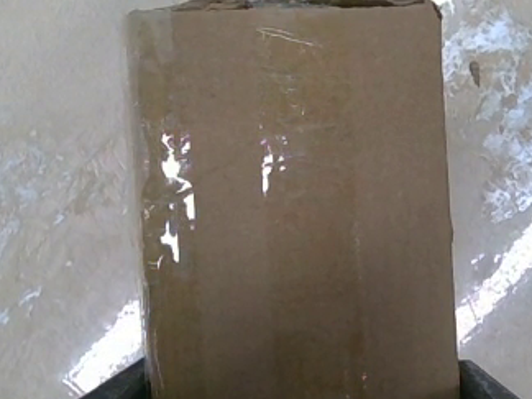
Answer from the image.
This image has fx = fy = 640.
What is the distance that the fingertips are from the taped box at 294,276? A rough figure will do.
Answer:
Looks like 4 centimetres.
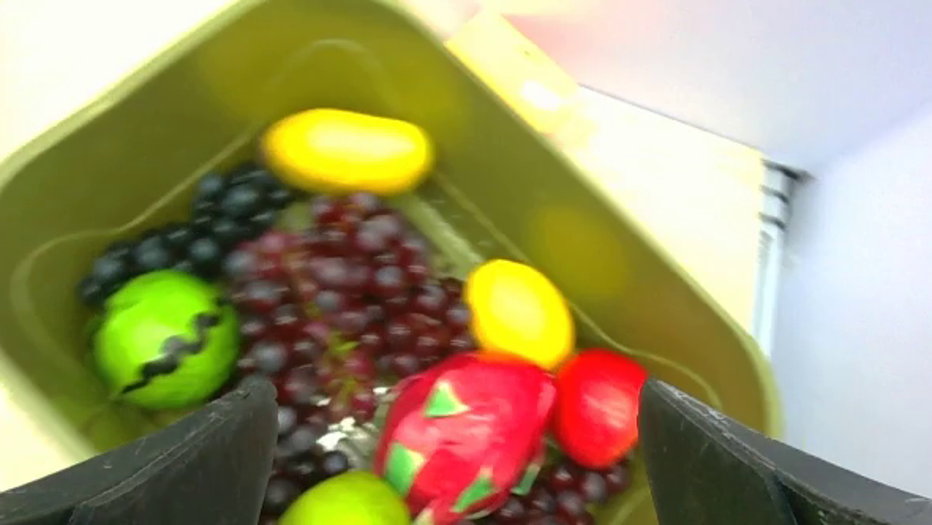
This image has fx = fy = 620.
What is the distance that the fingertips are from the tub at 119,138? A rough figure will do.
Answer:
Looks like 27 centimetres.
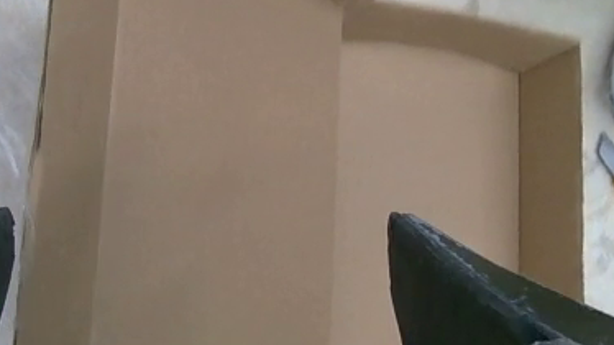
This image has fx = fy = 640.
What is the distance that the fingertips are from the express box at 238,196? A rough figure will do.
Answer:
Looks like 14 centimetres.
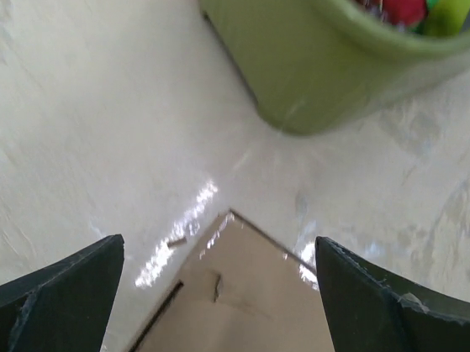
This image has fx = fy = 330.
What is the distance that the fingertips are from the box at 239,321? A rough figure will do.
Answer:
Looks like 10 centimetres.
